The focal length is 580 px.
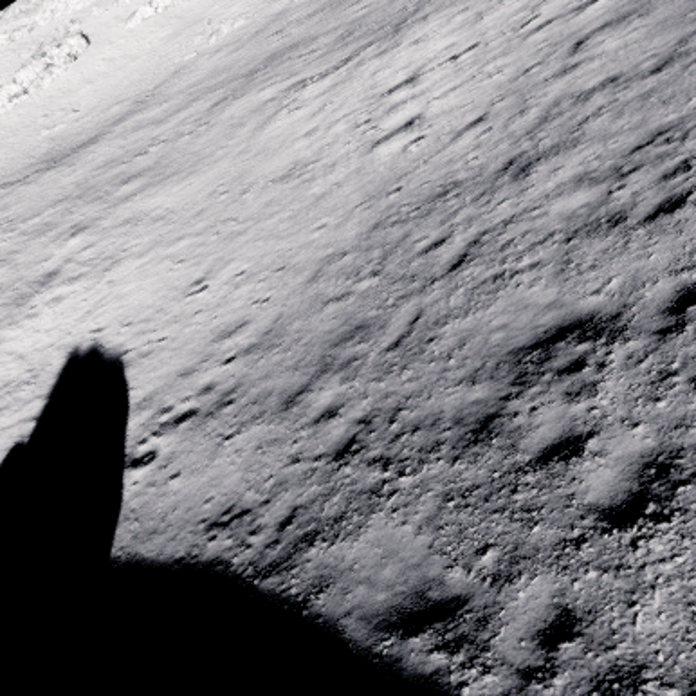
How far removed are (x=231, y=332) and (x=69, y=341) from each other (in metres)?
7.72

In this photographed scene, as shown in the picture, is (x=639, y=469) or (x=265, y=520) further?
(x=265, y=520)

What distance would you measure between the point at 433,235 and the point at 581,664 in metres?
8.43

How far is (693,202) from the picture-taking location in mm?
8534

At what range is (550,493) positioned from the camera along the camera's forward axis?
22.0ft

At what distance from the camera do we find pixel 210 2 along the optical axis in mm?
49968

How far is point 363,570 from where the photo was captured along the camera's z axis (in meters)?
7.35

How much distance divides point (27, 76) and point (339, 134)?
149ft

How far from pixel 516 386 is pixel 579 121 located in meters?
6.63

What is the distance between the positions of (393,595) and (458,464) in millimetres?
1812

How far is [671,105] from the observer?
10372 millimetres

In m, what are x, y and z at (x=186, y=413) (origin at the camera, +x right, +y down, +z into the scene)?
(-3.68, 1.47, 12.77)

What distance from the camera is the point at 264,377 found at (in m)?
12.1

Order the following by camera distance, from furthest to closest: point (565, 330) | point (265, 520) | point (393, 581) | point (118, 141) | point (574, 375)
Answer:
1. point (118, 141)
2. point (265, 520)
3. point (565, 330)
4. point (574, 375)
5. point (393, 581)

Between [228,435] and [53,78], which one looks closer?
[228,435]

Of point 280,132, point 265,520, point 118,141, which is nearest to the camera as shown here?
point 265,520

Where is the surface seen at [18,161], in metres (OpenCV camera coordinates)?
(-25.79, -14.60, 41.63)

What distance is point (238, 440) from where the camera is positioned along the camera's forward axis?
11.0 m

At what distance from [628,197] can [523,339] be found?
2.99m

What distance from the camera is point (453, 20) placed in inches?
797

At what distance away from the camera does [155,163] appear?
26.8 m

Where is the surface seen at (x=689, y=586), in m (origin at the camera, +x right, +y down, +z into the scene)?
(2.82, 1.99, 5.37)

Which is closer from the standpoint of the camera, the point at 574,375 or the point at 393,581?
the point at 393,581
